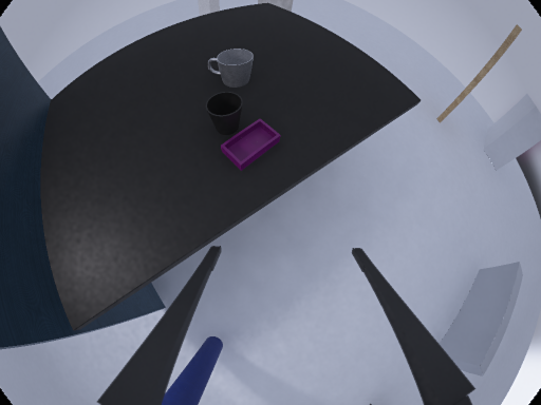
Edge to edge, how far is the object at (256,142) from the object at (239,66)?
about 156 millimetres
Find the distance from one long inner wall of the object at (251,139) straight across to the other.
about 54 millimetres
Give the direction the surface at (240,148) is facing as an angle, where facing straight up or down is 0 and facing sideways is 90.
about 1°
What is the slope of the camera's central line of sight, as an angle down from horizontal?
about 70°
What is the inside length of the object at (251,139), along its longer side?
about 102 millimetres
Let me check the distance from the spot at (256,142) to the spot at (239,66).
about 217 millimetres
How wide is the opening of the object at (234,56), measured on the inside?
about 95 millimetres
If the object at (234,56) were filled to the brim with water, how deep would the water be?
about 79 millimetres
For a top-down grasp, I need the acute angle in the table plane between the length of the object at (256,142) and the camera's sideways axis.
about 44°
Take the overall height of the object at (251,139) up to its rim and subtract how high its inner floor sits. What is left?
about 19 millimetres
